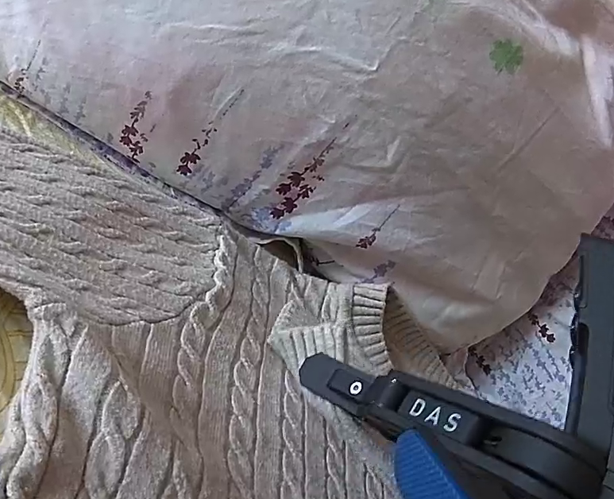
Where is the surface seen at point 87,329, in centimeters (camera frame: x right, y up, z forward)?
(-7.2, -2.6, 14.8)

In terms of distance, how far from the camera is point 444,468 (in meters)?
0.091

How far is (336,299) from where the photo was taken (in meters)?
0.330

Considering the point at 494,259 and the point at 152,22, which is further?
the point at 494,259

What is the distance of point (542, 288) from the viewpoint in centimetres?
39.1

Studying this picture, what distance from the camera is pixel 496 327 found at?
391 millimetres

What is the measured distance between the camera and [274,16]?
0.785ft

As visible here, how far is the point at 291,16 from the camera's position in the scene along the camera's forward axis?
0.240m

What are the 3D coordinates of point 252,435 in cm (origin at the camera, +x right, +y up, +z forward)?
(-2.1, -7.7, 19.3)

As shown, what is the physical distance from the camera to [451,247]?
0.321 metres

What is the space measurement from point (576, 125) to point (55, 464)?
0.357 meters

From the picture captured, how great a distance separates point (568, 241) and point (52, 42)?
1.282ft

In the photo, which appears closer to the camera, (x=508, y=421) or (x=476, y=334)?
(x=508, y=421)

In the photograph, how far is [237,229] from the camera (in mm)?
329

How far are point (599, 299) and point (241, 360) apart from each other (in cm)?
16.1

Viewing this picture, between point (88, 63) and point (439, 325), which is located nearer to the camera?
point (88, 63)

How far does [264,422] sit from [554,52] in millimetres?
288

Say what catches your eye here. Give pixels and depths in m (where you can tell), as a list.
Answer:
- large floral pillow [277,17]: 0.240 m
- beige cable-knit sweater [164,494]
